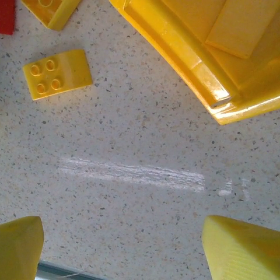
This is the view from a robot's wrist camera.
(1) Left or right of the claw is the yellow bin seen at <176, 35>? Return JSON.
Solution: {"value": "right"}
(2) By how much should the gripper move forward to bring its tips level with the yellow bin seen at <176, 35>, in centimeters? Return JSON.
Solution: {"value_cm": 8.9}
